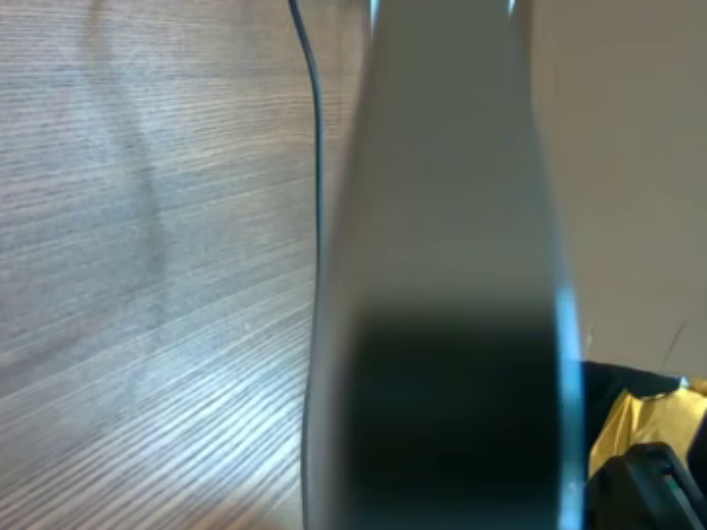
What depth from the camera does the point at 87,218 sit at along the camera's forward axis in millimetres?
328

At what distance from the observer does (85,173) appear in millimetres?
323

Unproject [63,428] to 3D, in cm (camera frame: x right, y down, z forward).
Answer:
(-14.0, 8.0, 33.7)

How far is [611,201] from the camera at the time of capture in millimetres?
836

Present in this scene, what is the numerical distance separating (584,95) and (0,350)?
739 mm

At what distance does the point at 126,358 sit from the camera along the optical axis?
0.361 meters

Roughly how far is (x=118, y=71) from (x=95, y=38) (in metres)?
0.019

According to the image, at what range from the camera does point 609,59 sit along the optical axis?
783 millimetres

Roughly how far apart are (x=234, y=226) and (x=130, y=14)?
13.7cm

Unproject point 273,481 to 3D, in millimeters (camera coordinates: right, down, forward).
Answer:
(-10, 27, 84)

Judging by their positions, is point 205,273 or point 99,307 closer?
point 99,307

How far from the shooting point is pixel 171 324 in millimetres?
384

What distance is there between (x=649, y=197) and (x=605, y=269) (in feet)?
0.402

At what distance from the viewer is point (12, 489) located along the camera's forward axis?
0.320 metres

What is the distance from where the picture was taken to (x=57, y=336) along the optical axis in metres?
0.325

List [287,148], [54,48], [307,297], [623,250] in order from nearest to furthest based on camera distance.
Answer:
[54,48] < [287,148] < [307,297] < [623,250]

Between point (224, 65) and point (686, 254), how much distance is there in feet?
2.218

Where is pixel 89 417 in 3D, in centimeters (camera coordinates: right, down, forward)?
(-13.3, 7.7, 34.7)

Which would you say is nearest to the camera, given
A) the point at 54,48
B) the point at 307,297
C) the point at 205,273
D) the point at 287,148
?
the point at 54,48

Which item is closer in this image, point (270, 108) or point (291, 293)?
point (270, 108)

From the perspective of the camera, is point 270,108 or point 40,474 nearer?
point 40,474

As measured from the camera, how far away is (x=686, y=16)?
719mm

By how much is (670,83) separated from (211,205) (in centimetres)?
63.2
